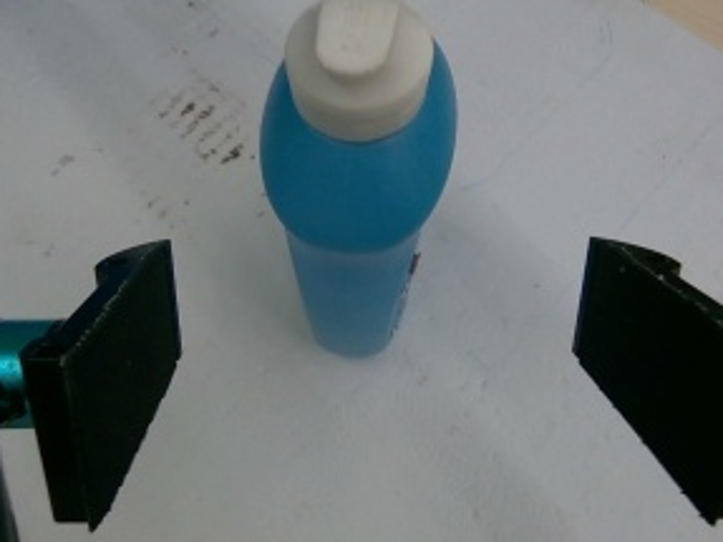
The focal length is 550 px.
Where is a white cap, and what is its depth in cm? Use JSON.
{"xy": [358, 41], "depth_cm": 11.5}
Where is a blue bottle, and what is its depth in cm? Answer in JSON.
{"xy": [358, 129], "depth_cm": 12.3}
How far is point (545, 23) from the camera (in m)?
0.35
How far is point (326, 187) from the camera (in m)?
0.14
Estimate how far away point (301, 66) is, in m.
0.12
